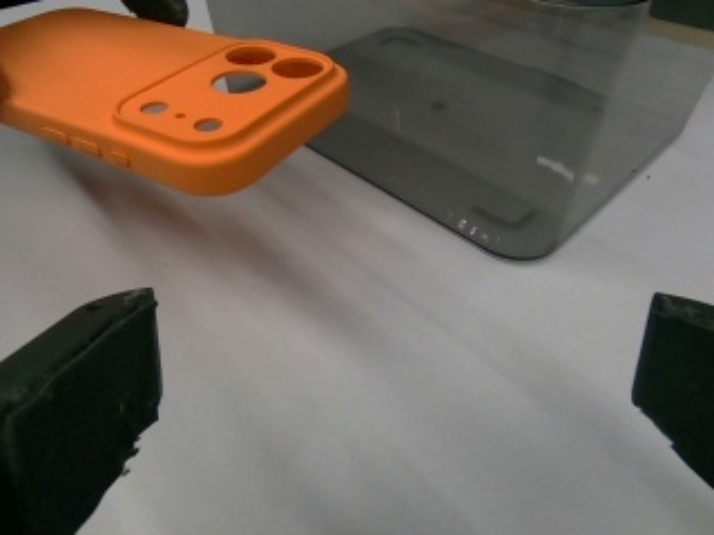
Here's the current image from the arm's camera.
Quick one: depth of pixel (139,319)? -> Approx. 2.8 inches
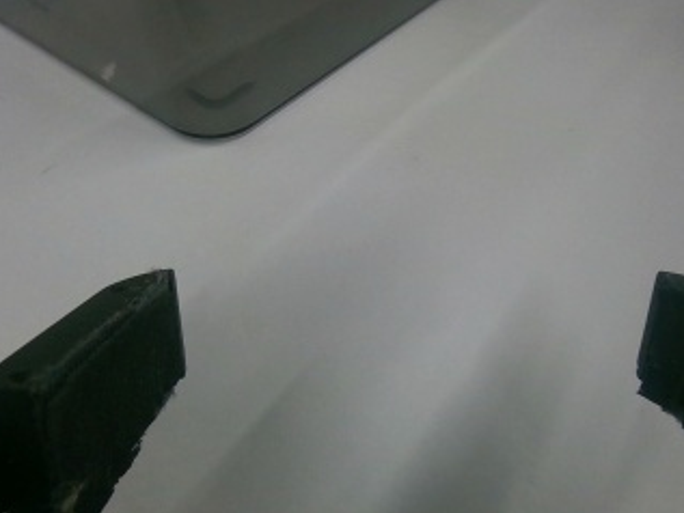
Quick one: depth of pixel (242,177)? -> Approx. 6.6 inches
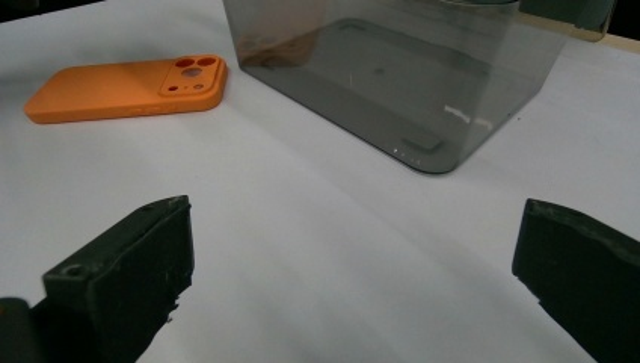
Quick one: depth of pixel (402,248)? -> Approx. 6.6 inches
